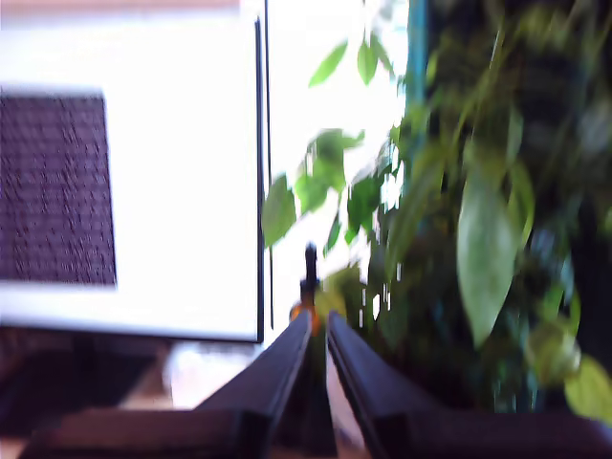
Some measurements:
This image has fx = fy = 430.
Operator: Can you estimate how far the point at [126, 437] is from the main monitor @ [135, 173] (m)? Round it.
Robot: 0.42
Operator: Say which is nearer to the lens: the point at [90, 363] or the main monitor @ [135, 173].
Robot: main monitor @ [135, 173]
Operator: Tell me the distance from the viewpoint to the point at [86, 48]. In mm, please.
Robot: 418
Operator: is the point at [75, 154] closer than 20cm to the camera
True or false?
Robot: false
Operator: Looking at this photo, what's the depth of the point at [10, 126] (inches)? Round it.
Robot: 17
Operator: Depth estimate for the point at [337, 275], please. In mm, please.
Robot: 445
